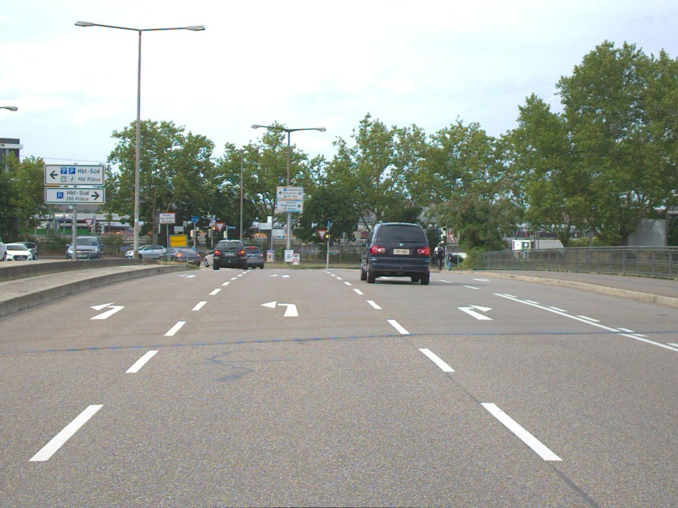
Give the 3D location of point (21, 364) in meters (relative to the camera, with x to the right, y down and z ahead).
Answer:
(-3.55, 1.23, 16.21)

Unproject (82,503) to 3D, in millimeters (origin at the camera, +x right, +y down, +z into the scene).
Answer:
(-1438, 1392, 8120)

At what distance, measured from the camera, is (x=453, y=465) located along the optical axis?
31.0ft

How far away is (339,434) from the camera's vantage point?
35.6ft

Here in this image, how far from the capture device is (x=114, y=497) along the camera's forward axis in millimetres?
8345

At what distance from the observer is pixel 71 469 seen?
9217 millimetres

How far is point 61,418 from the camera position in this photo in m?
11.7

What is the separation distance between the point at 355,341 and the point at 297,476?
10.3 metres

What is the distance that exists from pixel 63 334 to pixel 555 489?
41.7 ft

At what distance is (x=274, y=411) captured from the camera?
39.8ft

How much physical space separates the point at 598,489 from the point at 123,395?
578cm

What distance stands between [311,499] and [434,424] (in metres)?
3.24

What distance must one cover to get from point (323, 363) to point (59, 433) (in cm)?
575

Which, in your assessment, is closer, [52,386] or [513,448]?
[513,448]

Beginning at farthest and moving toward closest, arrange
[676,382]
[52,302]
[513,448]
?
[52,302], [676,382], [513,448]

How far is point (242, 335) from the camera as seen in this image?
2010cm

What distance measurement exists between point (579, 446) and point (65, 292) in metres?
20.9

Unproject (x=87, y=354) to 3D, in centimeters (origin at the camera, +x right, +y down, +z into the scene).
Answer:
(-302, 120, 1740)

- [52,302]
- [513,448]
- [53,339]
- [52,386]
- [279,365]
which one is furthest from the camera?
[52,302]

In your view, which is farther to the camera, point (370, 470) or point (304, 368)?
point (304, 368)

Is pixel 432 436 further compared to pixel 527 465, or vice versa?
pixel 432 436

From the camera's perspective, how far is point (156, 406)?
12432 mm

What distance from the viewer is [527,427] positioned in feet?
37.1
